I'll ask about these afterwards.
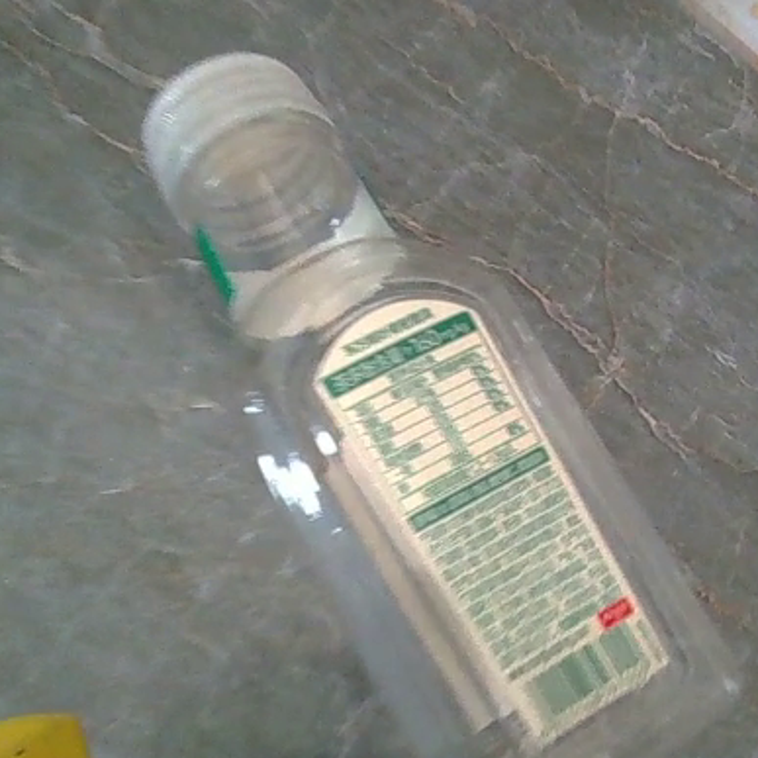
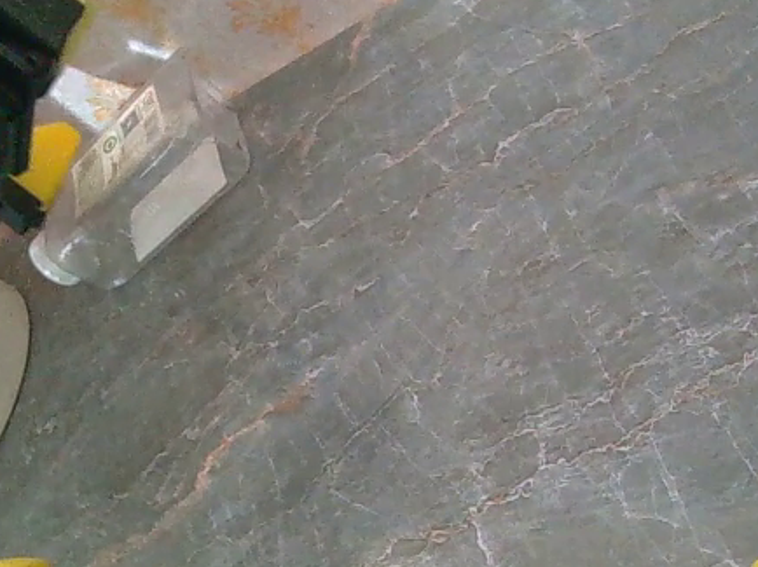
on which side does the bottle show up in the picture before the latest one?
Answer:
Right
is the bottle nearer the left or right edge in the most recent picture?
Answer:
Left
